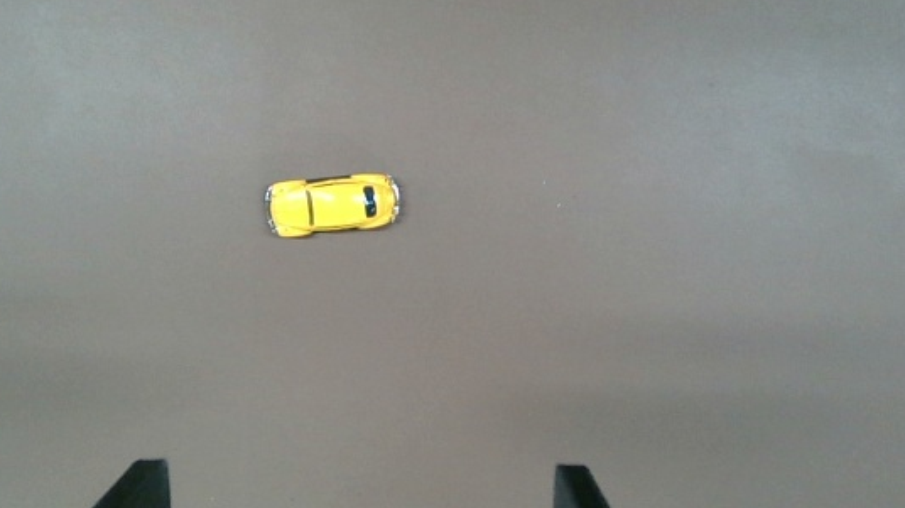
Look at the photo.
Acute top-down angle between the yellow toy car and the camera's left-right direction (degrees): 4
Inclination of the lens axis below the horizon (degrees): 82
